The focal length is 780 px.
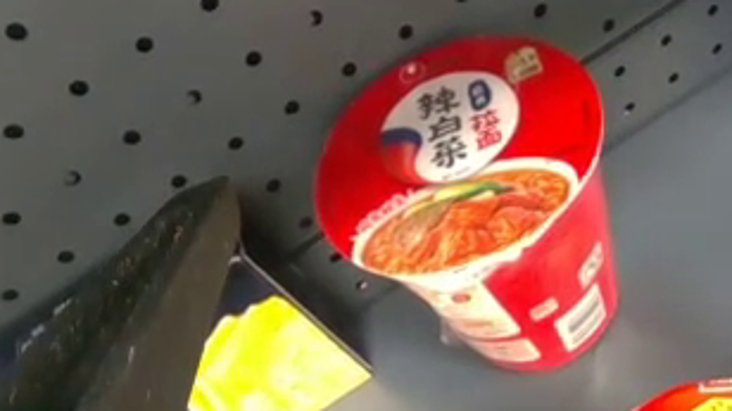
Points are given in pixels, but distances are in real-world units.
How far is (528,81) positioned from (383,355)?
0.15m

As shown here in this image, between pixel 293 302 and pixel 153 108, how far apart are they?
3.32 inches

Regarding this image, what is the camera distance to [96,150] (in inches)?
11.05

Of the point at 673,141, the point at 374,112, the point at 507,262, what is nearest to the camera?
the point at 507,262

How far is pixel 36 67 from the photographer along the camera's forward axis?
256mm

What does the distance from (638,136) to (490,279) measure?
16.6cm

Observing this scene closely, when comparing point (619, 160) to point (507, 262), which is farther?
point (619, 160)

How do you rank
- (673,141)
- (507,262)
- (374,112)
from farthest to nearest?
(673,141), (374,112), (507,262)

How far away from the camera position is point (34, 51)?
252 mm

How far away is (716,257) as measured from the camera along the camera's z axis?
0.31 metres

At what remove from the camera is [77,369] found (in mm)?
89

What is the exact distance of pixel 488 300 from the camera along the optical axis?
0.25 m

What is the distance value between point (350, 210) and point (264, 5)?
0.07m

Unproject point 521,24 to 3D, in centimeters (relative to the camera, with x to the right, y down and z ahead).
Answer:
(6.1, -7.0, 30.6)

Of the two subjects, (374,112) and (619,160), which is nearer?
(374,112)

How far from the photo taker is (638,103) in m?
0.35

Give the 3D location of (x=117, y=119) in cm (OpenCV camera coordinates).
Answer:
(-8.0, -2.8, 27.6)

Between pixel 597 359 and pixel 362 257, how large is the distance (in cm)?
11.9

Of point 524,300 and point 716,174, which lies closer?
point 524,300

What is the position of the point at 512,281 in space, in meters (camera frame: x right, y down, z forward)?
(0.046, 0.024, 0.243)

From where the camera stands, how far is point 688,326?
0.971ft

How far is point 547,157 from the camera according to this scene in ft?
0.78

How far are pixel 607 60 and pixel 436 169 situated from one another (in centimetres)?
12.0
